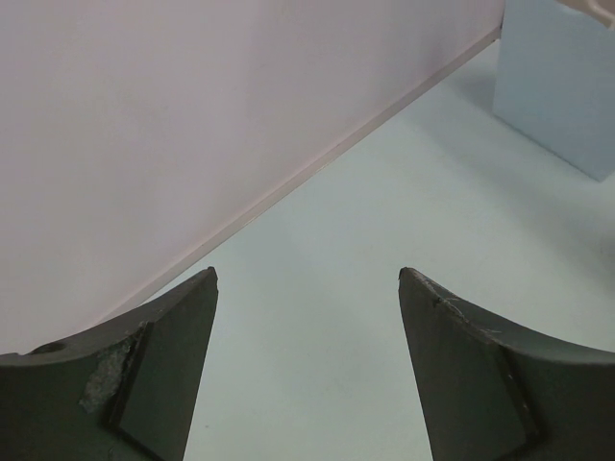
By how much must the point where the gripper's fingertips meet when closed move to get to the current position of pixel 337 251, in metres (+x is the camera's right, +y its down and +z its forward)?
(0.045, 0.011, 0.459)

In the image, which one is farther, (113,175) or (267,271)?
(267,271)

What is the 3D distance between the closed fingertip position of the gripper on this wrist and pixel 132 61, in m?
0.389

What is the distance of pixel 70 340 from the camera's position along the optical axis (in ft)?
0.267

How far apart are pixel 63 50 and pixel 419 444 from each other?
593 millimetres

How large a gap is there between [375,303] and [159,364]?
1.594 ft

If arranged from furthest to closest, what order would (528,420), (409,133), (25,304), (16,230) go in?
(409,133), (25,304), (16,230), (528,420)

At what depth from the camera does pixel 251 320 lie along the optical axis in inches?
23.09

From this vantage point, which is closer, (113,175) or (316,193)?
(113,175)

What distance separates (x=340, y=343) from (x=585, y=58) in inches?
19.24

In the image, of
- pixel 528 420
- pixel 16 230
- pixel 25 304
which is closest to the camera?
pixel 528 420

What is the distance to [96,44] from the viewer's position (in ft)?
1.257

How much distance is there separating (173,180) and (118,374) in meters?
0.514

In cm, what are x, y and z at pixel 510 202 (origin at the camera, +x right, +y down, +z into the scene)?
(31.2, -4.9, 58.2)

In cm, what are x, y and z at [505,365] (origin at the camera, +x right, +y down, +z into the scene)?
(3.6, 2.4, 6.9)

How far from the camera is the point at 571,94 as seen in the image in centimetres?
51.4

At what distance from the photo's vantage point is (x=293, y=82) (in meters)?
0.561

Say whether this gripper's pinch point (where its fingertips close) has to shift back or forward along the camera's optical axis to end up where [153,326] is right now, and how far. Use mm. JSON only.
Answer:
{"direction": "back", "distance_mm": 59}

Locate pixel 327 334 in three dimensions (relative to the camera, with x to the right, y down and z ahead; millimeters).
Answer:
(24, 148, 550)

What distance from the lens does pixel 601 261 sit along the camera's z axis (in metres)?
0.513

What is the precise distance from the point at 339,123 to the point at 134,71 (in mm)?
364

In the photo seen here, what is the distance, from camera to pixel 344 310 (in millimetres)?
562

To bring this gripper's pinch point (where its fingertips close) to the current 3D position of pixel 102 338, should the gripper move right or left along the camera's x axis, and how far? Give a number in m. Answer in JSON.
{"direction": "left", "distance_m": 0.044}

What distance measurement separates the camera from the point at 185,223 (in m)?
0.621

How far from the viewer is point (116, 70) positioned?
1.346ft

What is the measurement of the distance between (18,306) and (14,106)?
30.7 centimetres

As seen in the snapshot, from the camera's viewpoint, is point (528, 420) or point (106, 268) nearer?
point (528, 420)
